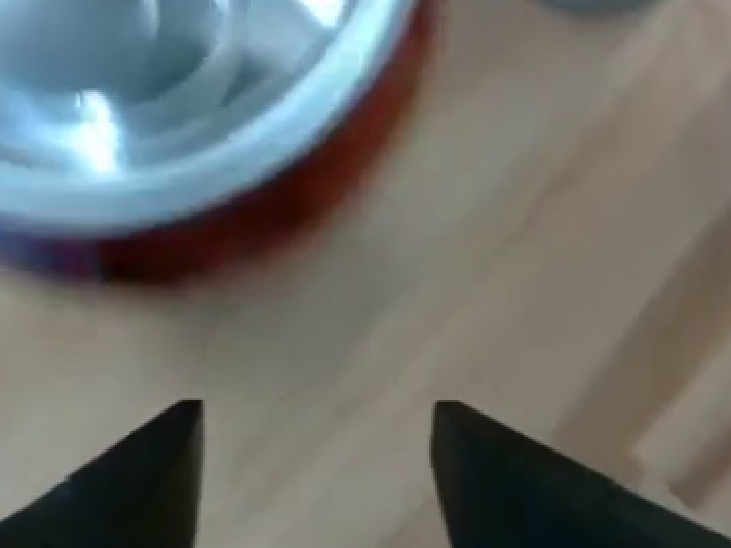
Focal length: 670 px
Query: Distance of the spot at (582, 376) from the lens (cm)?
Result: approximately 33.5 centimeters
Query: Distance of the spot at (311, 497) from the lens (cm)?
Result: approximately 31.2 centimeters
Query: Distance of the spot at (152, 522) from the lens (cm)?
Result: approximately 6.9 centimeters
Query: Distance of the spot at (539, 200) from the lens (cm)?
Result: approximately 33.9 centimeters
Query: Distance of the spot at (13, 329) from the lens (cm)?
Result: approximately 16.0 centimeters
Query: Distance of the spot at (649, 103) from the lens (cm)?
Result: approximately 35.0 centimeters
